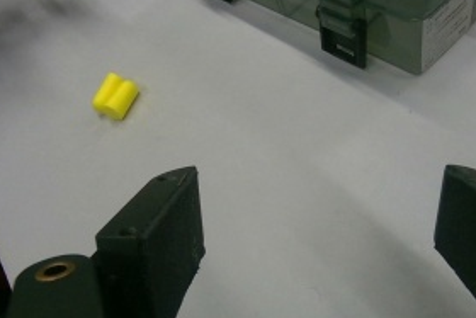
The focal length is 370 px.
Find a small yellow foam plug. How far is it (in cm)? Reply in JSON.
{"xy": [118, 92], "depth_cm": 21.6}
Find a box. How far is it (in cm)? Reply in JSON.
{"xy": [405, 28], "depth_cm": 15.1}
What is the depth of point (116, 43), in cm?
26.2
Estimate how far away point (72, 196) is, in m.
0.20
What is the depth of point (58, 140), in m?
0.23
